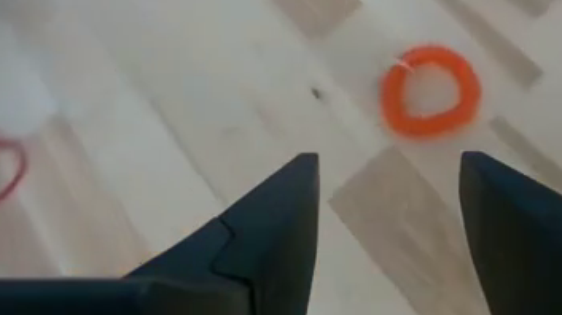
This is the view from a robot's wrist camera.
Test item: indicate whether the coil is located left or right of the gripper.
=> right
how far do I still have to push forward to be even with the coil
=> roughly 175 mm
